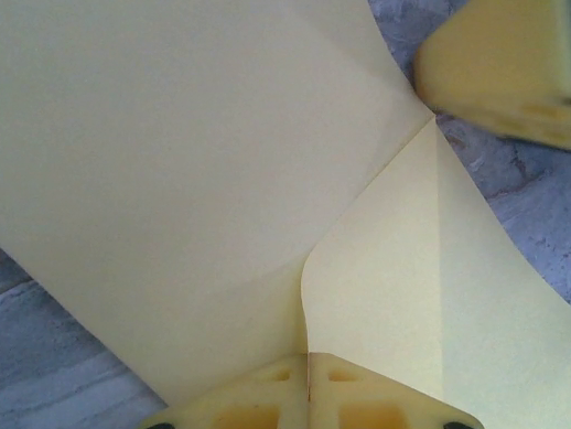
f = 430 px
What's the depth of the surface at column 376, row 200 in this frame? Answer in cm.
10.9 centimeters
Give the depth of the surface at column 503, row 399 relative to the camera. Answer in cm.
12.5 centimeters
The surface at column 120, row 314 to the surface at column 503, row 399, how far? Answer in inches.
4.4 inches
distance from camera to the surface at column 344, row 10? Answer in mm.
110 millimeters
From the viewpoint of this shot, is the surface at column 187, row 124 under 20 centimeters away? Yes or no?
yes
